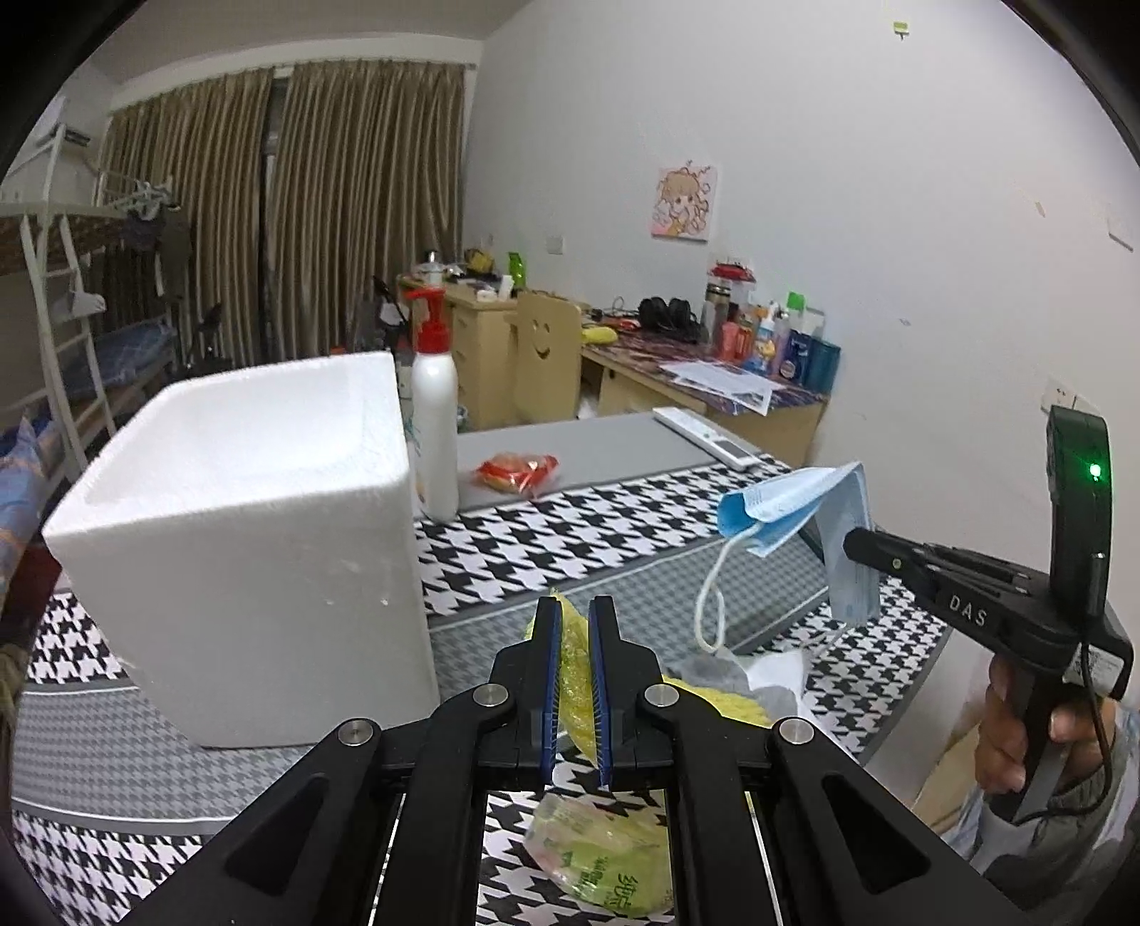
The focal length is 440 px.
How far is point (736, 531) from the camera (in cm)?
20.2
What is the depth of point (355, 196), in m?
2.566
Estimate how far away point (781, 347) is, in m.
1.110
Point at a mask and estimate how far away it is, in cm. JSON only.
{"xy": [791, 506], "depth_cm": 19.4}
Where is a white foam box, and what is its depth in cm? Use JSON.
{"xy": [241, 527], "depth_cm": 11.5}
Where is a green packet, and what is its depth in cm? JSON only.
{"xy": [606, 861], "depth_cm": 14.4}
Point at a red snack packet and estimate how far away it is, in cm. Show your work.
Location: (516, 469)
Opposite edges: (474, 473), (552, 475)
Size in the image = sqrt((552 - 474)^2 + (475 - 473)^2) = 78 px
Actual size: about 7.9 cm
Distance = focal length * actual size / size in the image = 440 * 7.9 / 78 = 44.6 cm
